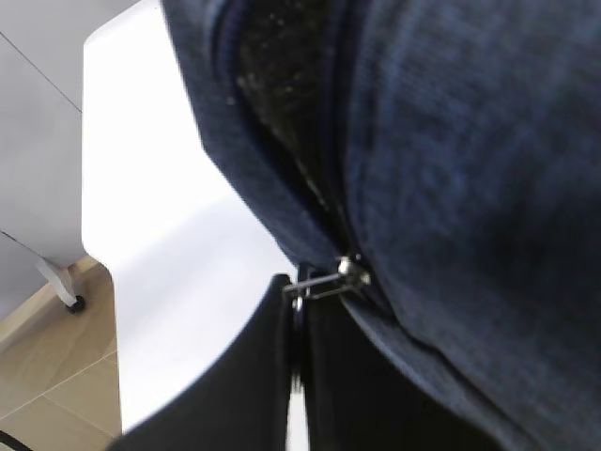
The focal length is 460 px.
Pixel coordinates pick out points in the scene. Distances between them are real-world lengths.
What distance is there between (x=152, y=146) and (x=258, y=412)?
0.37 m

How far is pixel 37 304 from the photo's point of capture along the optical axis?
1.56 meters

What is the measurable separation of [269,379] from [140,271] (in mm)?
254

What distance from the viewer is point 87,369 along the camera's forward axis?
1.28m

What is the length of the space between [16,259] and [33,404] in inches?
17.23

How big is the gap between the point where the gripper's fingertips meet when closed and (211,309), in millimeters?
149

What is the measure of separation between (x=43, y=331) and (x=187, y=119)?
4.452 ft

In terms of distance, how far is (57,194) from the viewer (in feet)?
4.43

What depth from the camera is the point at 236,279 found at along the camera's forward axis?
264 millimetres

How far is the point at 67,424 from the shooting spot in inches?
47.90

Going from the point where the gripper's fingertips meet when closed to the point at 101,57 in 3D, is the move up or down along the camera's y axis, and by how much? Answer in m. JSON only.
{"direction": "up", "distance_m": 0.216}

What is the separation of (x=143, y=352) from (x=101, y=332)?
122.4 cm

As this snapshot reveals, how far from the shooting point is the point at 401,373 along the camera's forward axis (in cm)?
7.5

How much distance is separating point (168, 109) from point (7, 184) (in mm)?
1084

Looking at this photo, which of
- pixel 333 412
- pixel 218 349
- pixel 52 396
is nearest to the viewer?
pixel 333 412

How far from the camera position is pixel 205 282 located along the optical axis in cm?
27.3

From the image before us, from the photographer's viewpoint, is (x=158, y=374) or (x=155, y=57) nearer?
(x=158, y=374)

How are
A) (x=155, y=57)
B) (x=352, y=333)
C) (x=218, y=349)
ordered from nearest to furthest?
(x=352, y=333) < (x=218, y=349) < (x=155, y=57)

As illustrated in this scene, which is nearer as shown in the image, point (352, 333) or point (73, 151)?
point (352, 333)

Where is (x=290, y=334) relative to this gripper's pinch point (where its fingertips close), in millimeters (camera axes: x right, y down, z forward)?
(-1, 0, -28)

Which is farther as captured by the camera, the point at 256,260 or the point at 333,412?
the point at 256,260

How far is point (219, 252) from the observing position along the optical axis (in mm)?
284

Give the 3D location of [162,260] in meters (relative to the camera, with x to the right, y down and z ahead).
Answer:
(-0.091, 0.034, 0.302)

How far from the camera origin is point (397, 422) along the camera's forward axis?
2.39 inches

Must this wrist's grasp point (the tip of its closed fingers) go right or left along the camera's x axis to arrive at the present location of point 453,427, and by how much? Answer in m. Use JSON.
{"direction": "right", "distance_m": 0.020}

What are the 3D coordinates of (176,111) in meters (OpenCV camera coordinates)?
(-0.115, -0.088, 0.419)

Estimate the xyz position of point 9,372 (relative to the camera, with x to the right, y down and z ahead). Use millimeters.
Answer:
(-895, 502, 1419)
